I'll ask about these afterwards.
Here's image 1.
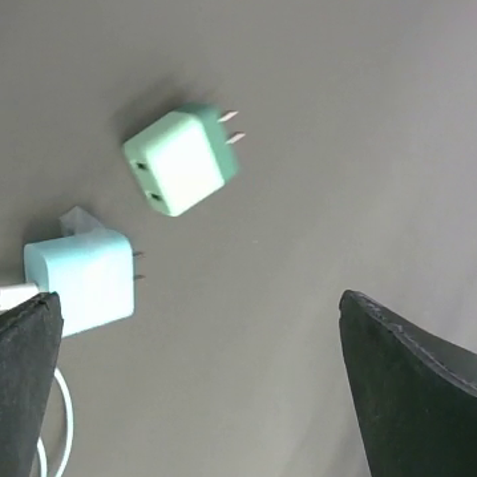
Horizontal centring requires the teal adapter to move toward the right.
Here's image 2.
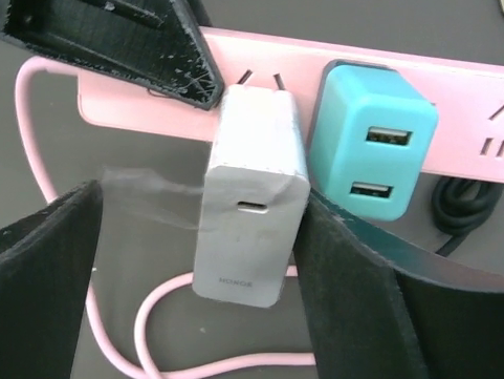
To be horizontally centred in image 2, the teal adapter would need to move left.
